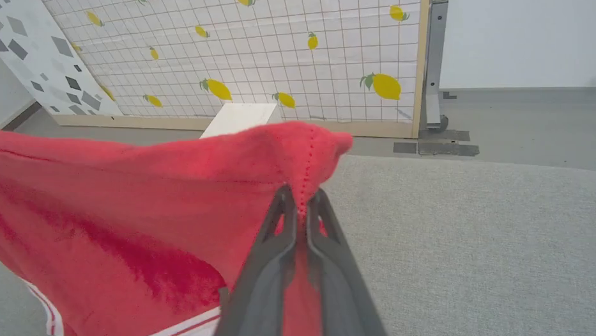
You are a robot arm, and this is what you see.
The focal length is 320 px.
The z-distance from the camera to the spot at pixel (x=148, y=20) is 101 centimeters.
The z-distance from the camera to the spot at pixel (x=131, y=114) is 142 centimeters.
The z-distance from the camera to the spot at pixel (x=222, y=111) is 117 centimeters.
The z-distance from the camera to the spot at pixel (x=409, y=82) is 91 centimeters.
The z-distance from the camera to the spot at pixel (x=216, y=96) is 118 centimeters.
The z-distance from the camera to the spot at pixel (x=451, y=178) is 47 centimeters.
